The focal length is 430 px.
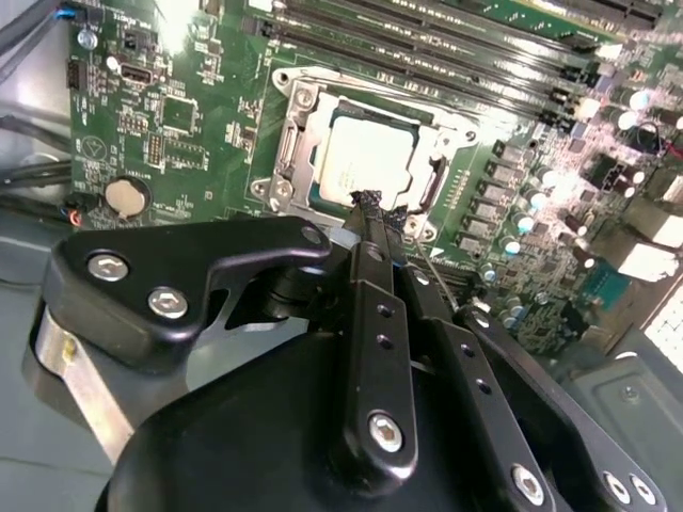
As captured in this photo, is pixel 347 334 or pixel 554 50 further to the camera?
pixel 554 50

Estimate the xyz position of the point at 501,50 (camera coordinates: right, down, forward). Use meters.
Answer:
(0.071, -0.090, 0.186)

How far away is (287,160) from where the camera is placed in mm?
208

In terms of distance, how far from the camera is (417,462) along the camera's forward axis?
6.8cm

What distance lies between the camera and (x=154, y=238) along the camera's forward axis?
8.3 cm

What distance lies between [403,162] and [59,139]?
183mm

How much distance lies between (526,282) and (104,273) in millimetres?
232

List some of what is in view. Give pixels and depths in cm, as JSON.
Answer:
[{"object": "silver cpu cover", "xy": [291, 136], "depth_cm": 20.2}, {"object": "grey-tan cpu", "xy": [368, 158], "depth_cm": 20.4}]

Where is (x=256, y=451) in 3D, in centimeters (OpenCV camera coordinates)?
(-1.2, 2.8, 5.9)

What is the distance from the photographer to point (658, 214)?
20.3 centimetres

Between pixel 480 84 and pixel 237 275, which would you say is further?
pixel 480 84

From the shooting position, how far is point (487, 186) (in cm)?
21.2

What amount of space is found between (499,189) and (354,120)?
0.08 m

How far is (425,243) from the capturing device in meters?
0.24

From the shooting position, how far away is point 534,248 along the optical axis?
23.7 centimetres

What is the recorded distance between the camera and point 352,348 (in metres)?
0.08

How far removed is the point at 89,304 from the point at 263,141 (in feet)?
0.51

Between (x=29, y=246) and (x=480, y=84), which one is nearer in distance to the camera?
(x=480, y=84)
